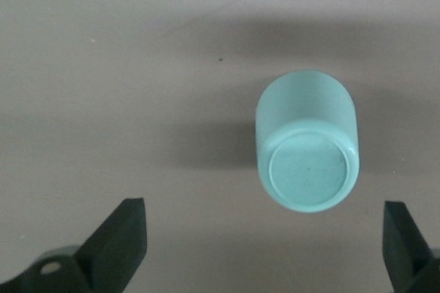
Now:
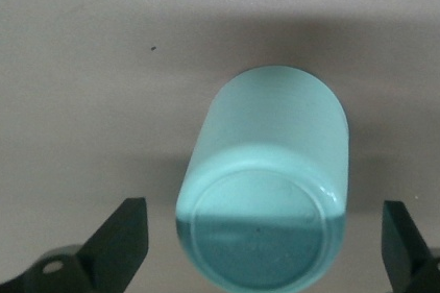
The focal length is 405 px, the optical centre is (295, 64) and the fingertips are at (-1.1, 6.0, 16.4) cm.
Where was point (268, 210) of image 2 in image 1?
[314, 156]
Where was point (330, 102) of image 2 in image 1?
[343, 94]
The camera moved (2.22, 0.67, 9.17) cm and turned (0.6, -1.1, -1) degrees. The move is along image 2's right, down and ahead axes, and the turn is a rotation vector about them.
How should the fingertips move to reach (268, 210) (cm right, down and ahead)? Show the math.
Same point in image 1: (314, 156)
Lens distortion: small
Without the rotation = (314, 156) rotated by (-0.6, 1.1, 1) degrees = (320, 161)
Disparity in x = 320 - 268 = 52 px
Pixels from centre = 320 - 295 = 25 px
Depth = (focal length * move right - pixels from centre * move ahead) / disparity = (405 * 2.22 - 25 * 9.17) / 52 = (899.1 - 229.25) / 52 = 669.85 / 52 = 12.9 cm
Right of the camera = (x - centre x) * depth / focal length = (268 - 295) * 12.9 / 405 = -0.9 cm
Down from the camera = (y - centre y) * depth / focal length = (210 - 64) * 12.9 / 405 = 4.7 cm
From the fingertips = (right, down, depth) - fingertips = (-0.9, 4.7, 12.9) - (-1.1, 6.0, 16.4) = (0.2, -1.3, -3.5) cm
Between the fingers? maybe
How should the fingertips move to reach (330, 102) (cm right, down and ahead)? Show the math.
Same point in image 1: (343, 94)
Lens distortion: small
Without the rotation = (343, 94) rotated by (-0.6, 1.1, 1) degrees = (350, 99)
Disparity in x = 350 - 330 = 20 px
Pixels from centre = 350 - 295 = 55 px
Depth = (focal length * move right - pixels from centre * move ahead) / disparity = (405 * 2.22 - 55 * 9.17) / 20 = (899.1 - 504.35) / 20 = 394.75 / 20 = 19.7 cm
Right of the camera = (x - centre x) * depth / focal length = (330 - 295) * 19.7 / 405 = 1.7 cm
Down from the camera = (y - centre y) * depth / focal length = (102 - 64) * 19.7 / 405 = 1.8 cm
From the fingertips = (right, down, depth) - fingertips = (1.7, 1.8, 19.7) - (-1.1, 6.0, 16.4) = (2.8, -4.2, 3.3) cm
Between the fingers? no
